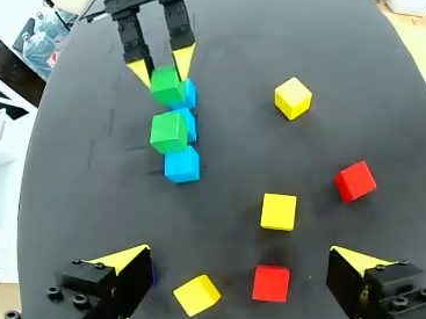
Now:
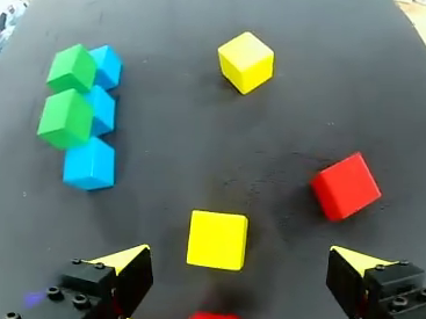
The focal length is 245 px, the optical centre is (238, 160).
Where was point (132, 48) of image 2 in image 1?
[203, 77]
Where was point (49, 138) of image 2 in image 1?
[158, 145]
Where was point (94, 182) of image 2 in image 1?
[187, 177]
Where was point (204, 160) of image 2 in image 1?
[266, 164]
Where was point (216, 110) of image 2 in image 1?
[272, 131]
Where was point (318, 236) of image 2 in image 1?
[338, 213]
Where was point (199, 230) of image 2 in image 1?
[269, 205]
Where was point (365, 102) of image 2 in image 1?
[371, 127]
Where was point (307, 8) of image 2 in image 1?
[332, 52]
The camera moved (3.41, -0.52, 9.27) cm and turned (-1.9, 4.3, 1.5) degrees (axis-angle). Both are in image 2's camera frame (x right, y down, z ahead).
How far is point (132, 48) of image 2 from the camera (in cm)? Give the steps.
In image 1: (203, 77)
Lens distortion: too large to triangulate
Depth ≈ 21.6 cm
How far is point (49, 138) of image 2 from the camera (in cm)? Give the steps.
In image 1: (158, 145)
Lens distortion: too large to triangulate
Depth ≈ 13.1 cm
